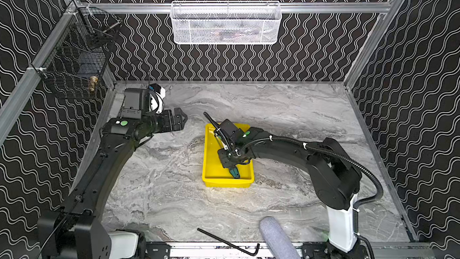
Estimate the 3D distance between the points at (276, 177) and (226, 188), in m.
0.193
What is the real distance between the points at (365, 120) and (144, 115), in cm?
99.3
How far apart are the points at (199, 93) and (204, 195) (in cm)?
49.3
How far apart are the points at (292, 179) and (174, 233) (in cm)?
45.7
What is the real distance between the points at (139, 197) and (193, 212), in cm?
19.9
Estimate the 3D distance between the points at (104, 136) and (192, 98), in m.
0.649
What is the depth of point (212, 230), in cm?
81.3
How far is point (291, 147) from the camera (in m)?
0.583
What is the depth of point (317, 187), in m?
0.525
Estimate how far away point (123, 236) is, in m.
0.601
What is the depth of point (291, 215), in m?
0.845
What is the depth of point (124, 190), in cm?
89.3
